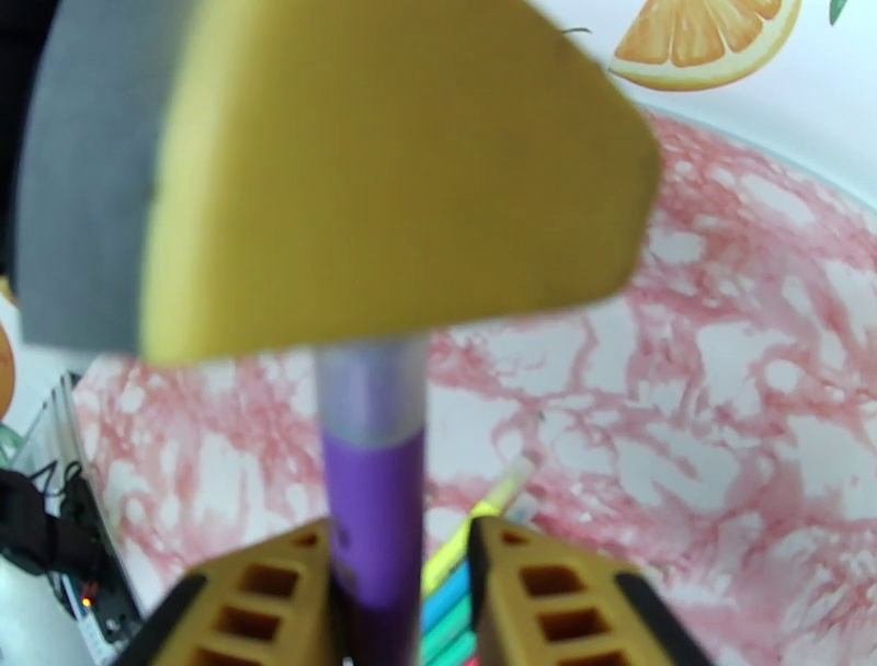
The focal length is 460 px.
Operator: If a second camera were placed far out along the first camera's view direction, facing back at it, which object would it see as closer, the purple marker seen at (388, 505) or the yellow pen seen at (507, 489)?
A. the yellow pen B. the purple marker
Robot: A
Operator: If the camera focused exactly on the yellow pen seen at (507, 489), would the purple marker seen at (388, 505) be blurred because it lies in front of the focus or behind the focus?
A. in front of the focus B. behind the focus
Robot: A
